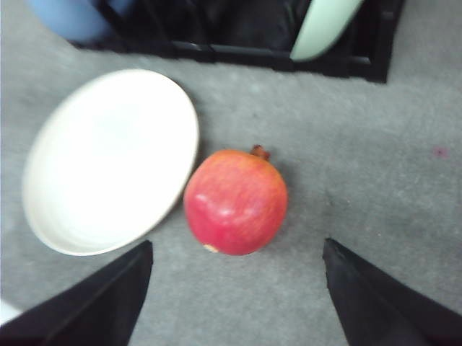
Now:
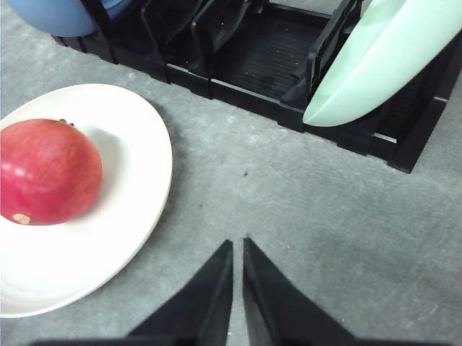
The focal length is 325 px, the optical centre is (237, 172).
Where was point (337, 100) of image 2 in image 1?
[307, 30]
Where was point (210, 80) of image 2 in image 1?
[211, 46]
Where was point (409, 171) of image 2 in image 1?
[385, 82]
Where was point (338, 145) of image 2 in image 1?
[324, 75]
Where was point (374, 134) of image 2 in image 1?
[350, 58]
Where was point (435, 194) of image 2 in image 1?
[408, 95]
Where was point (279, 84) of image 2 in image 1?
[267, 36]
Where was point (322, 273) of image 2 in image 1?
[328, 173]
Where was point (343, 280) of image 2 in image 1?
[344, 174]
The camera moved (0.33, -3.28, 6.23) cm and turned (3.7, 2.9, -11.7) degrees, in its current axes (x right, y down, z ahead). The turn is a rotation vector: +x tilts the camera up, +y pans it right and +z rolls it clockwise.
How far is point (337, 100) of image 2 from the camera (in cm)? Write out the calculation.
Same point in image 1: (307, 30)
Lens distortion: small
Corrected for the turn = (307, 30) rotated by (-3.7, -2.9, 11.7) degrees = (313, 70)
Shift in y = 70 - 100 = -30 px
Pixels from centre = 70 - 172 = -102 px
Depth = (focal length * move down - pixels from centre * move ahead) / shift = (325 * (-3.28) - (-102) * 6.23) / (-30) = (-1066 - (-635.46)) / (-30) = -430.54 / (-30) = 14.4 cm
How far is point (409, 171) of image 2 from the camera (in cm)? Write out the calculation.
Same point in image 1: (385, 82)
Lens distortion: small
Corrected for the turn = (385, 82) rotated by (-3.7, -2.9, 11.7) degrees = (376, 135)
Shift in y = 135 - 171 = -36 px
Pixels from centre = 135 - 172 = -37 px
Depth = (focal length * move down - pixels from centre * move ahead) / shift = (325 * (-3.28) - (-37) * 6.23) / (-36) = (-1066 - (-230.51)) / (-36) = -835.49 / (-36) = 23.2 cm
